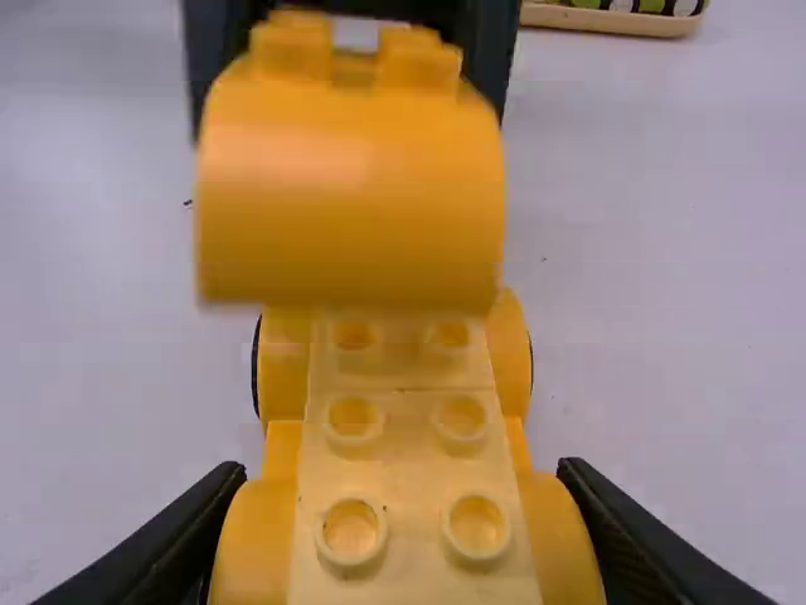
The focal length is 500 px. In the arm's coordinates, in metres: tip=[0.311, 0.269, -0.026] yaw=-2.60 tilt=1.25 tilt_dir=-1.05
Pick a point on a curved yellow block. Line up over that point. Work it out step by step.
Curved yellow block: at (350, 185)
Going straight down, the gripper lands at: (408, 489)
Gap right in the picture ~ -0.011 m
Gap up in the picture ~ 0.005 m
Picture right, in the arm's axes = (cos(yaw), sin(yaw)) = (cos(-2.60), sin(-2.60)) = (-0.857, -0.516)
Picture up, in the arm's axes = (-sin(yaw), cos(yaw)) = (0.516, -0.857)
Move = gap right * picture right + gap up * picture up = -0.011 * (-0.857, -0.516) + 0.005 * (0.516, -0.857) = (0.012, 0.001) m
Goal = tip + move = (0.311, 0.269) + (0.012, 0.001) = (0.323, 0.270) m
Distance to move = sqrt(0.012**2 + 0.001**2) = 0.012 m
Lined up already (within 0.02 m)? 0.012 < 0.02, so yes
